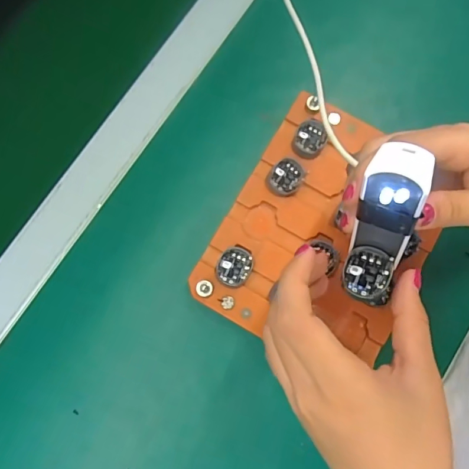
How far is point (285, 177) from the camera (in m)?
0.330
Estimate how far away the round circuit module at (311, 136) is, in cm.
34.2
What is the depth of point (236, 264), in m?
0.319
